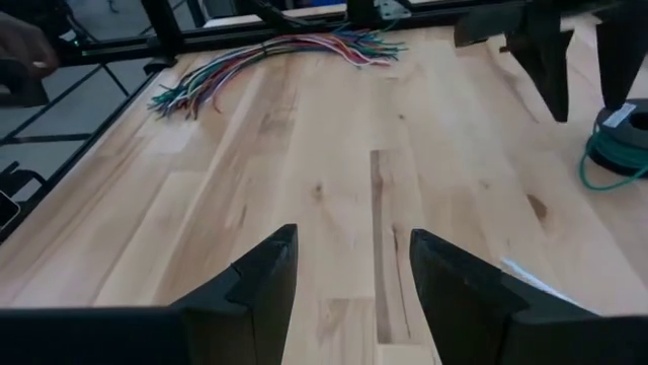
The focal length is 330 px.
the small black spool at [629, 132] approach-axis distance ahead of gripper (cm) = 17.0
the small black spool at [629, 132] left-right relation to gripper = right
